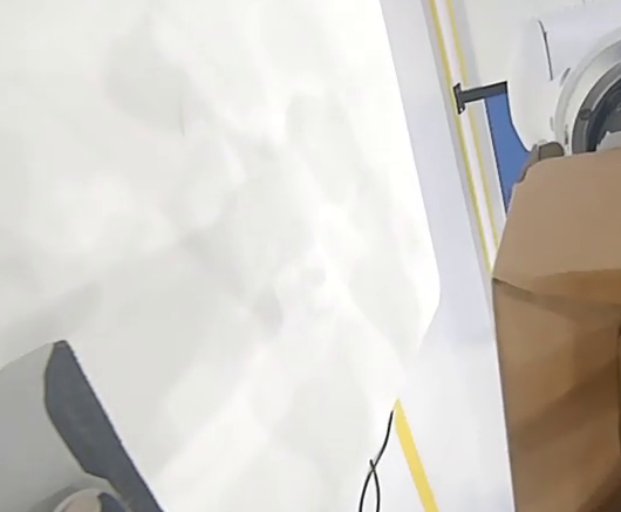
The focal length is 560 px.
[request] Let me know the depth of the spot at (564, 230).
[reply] Its depth is about 12.0 centimetres.
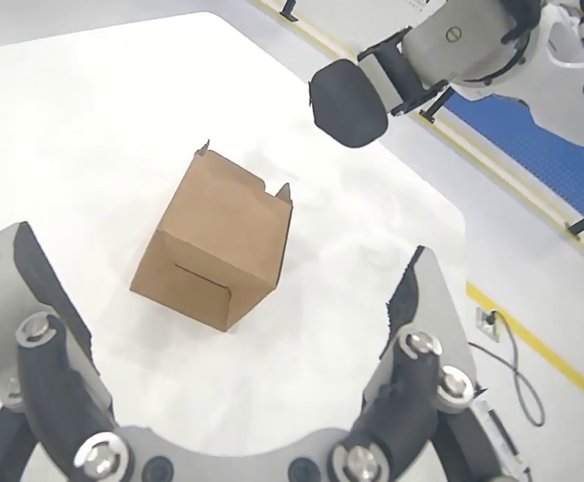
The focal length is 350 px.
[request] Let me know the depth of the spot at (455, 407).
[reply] Its depth is about 8.3 centimetres.
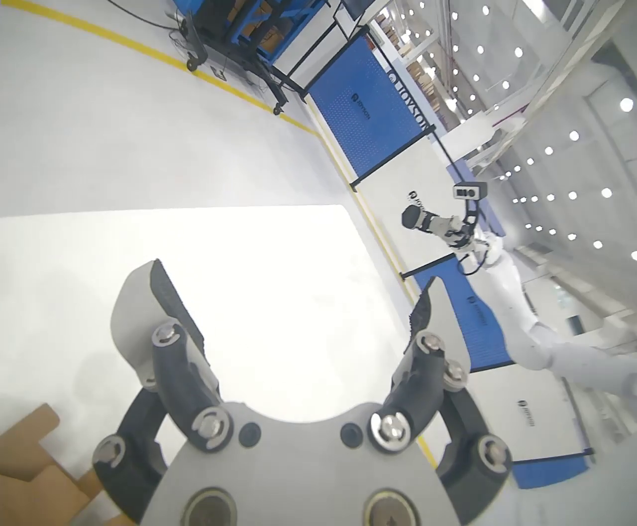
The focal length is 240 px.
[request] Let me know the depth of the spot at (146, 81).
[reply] Its depth is about 124.2 centimetres.
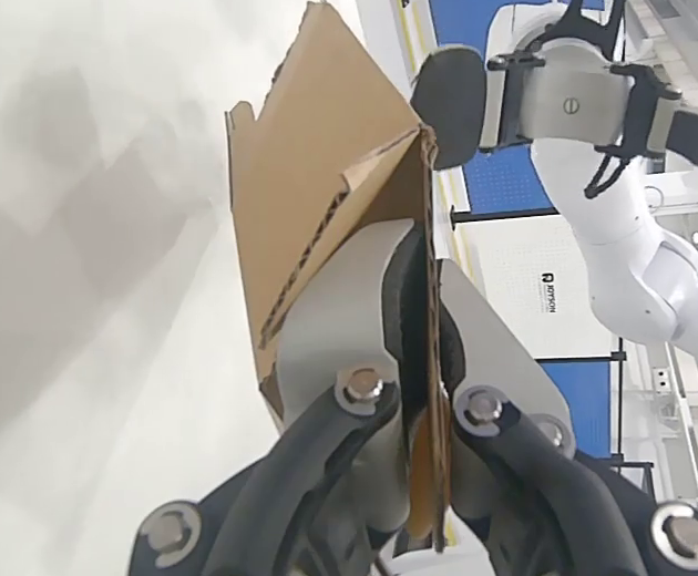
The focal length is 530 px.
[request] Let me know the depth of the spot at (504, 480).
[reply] Its depth is about 7.9 centimetres.
